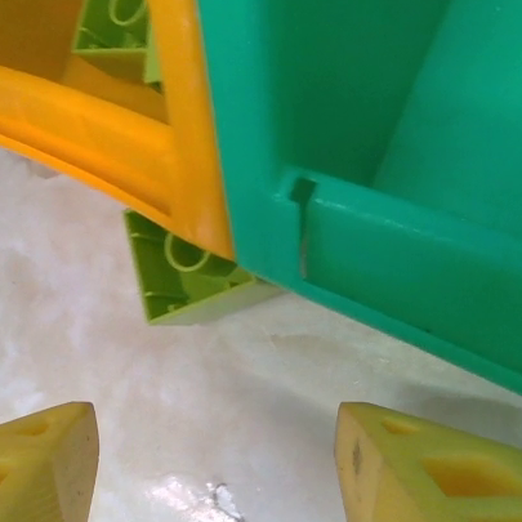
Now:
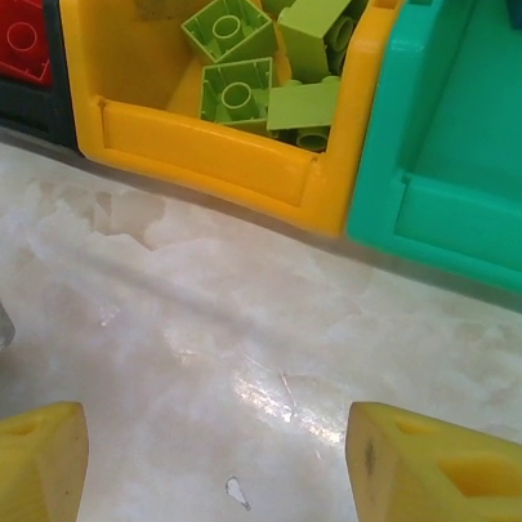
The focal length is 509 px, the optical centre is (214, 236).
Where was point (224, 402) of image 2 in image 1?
[200, 381]
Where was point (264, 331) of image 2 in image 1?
hidden
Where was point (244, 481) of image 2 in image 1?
[235, 488]
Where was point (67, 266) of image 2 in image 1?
[11, 226]
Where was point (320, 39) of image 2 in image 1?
out of view
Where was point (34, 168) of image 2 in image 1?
out of view
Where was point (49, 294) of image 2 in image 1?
out of view
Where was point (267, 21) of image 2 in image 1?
out of view
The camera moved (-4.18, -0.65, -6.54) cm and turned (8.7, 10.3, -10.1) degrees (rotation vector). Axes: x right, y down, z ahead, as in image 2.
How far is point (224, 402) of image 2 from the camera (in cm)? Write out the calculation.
In image 1: (200, 381)
Lens distortion: small
Corrected for the turn = (200, 381) rotated by (-8.7, -10.3, 10.1) degrees = (69, 460)
Parallax in x = 69 - 224 = -155 px
Pixels from centre = 69 - 214 = -145 px
Depth = (focal length · move right - pixels from centre · move ahead) / parallax = (509 · (-4.18) - (-145) · (-6.54)) / (-155) = (-2127.62 - 948.3) / (-155) = -3075.92 / (-155) = 19.8 cm
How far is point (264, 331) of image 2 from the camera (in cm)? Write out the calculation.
In image 1: hidden, so can't triangulate
Depth ≈ 20.2 cm
